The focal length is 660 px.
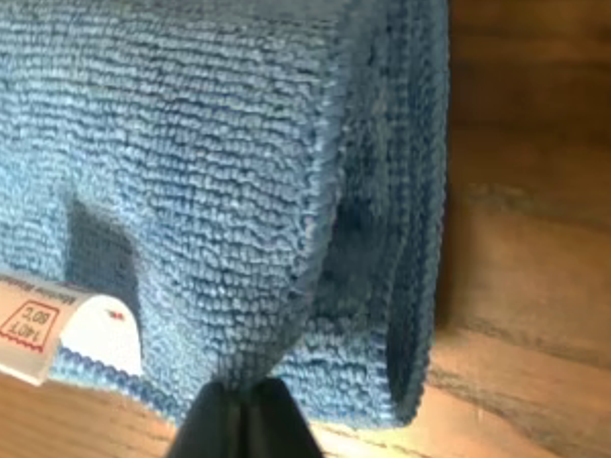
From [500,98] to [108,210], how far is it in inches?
2.82

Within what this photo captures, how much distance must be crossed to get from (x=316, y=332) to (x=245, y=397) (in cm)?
3.3

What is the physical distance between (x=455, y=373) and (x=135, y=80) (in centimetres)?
8.3

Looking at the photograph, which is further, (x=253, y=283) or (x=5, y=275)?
(x=5, y=275)

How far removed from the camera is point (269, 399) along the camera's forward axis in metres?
0.086

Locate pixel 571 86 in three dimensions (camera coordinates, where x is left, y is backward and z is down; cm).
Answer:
(-4.4, -11.4, -2.4)

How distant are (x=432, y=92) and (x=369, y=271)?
3.3cm

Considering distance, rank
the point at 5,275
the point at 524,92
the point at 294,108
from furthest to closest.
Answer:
the point at 5,275, the point at 524,92, the point at 294,108

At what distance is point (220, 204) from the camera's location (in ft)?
0.319

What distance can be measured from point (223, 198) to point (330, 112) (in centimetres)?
2.0

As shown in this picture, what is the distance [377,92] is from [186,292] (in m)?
0.047

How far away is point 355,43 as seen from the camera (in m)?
0.096

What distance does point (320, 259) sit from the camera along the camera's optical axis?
3.77 inches

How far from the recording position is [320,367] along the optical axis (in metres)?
0.124

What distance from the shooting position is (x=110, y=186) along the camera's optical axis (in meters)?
0.110

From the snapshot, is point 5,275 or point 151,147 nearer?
point 151,147

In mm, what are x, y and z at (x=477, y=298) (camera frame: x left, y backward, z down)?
(-32, -129, 13)

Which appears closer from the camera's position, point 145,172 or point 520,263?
point 145,172

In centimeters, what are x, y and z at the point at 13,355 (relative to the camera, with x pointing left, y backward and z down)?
(5.8, -12.7, 2.5)

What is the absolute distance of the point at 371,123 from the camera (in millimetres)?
116

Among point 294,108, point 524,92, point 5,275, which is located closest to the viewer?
point 294,108

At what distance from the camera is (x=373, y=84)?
0.110 metres

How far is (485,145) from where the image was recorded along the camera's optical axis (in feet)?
0.398
